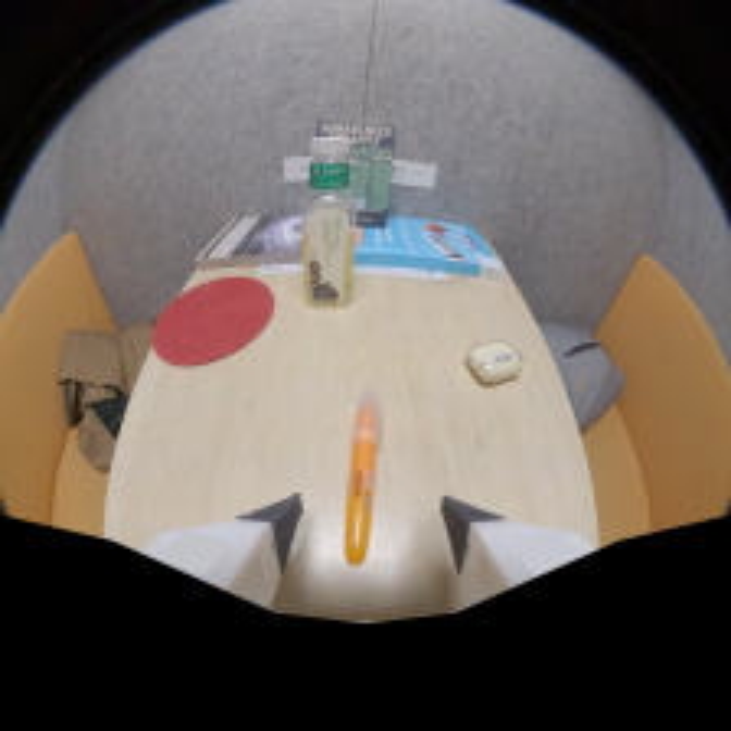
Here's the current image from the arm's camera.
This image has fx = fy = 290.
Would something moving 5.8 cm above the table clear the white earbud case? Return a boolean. True
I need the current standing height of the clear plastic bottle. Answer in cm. 19.2 cm.
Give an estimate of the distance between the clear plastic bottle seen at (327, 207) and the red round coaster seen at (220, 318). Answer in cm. 18.3 cm.
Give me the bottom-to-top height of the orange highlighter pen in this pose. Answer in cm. 2.2 cm.
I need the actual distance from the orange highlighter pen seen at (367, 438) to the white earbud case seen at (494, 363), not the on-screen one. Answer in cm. 15.1 cm.
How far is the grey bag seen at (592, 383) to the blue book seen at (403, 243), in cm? 48.2 cm.
